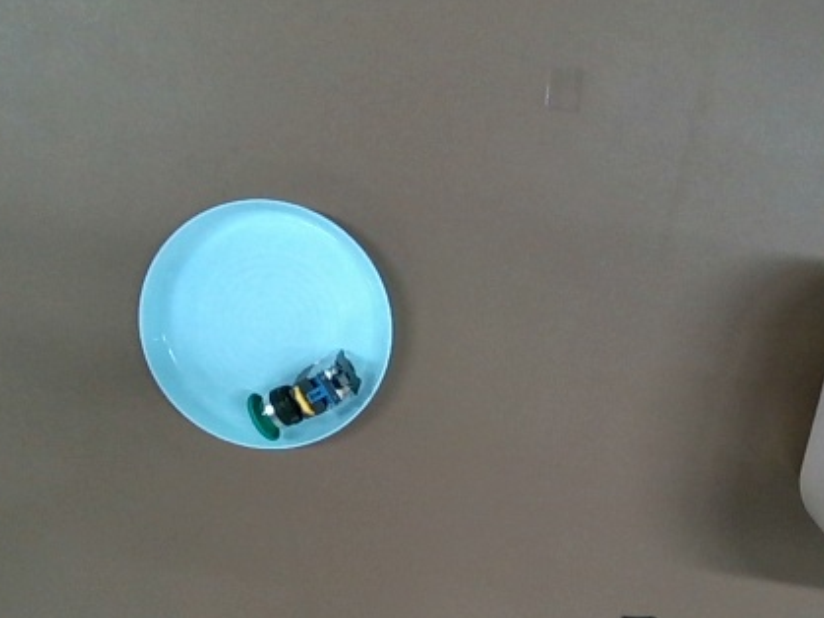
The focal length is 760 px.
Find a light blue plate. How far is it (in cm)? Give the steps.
Position in the image: (238, 300)
Opposite edges: (174, 233), (357, 416)
Apparent size = sqrt((357 - 174)**2 + (416 - 233)**2) = 259 px
True size ~ 18.7 cm
Distance = focal length * true size / apparent size = 760 * 18.7 / 259 = 54.9 cm
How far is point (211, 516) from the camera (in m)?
0.607
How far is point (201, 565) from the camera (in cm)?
61.6
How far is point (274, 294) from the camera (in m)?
0.564
